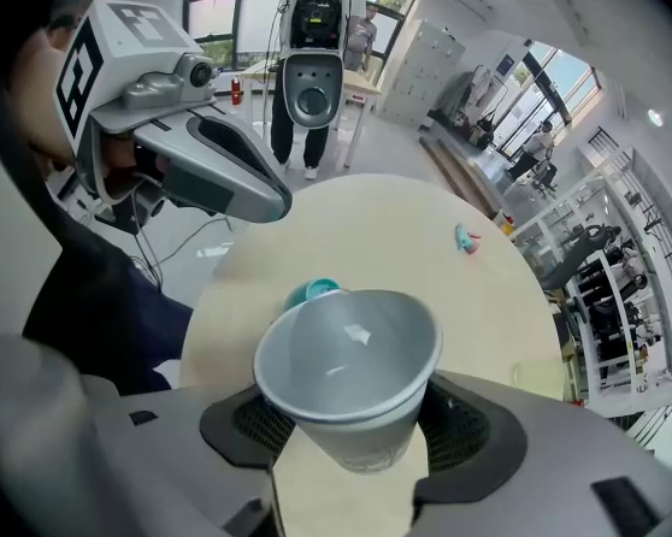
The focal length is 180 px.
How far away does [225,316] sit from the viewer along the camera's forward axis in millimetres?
218

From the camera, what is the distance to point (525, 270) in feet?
1.394

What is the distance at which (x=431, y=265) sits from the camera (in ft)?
1.080

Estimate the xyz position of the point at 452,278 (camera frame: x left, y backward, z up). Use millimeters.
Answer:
(-236, -325, -19)

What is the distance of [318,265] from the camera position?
0.280 metres

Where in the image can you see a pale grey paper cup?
[347,358]

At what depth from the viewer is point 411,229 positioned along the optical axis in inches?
14.32

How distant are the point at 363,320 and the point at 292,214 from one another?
0.902ft

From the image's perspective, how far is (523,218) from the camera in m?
1.978

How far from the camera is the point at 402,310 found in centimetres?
8.2

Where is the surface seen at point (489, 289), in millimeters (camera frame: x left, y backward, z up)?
(-358, -337, -45)

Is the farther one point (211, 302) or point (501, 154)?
point (501, 154)

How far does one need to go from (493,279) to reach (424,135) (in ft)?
12.368

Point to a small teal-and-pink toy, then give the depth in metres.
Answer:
[466,240], 0.365 metres

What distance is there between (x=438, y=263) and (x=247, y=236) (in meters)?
0.358

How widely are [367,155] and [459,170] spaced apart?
1.416m

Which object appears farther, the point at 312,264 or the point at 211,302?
the point at 312,264

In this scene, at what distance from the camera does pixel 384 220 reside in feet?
1.172

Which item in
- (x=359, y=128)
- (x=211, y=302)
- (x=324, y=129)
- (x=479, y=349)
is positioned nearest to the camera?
(x=211, y=302)

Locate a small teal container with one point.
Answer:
[312,291]
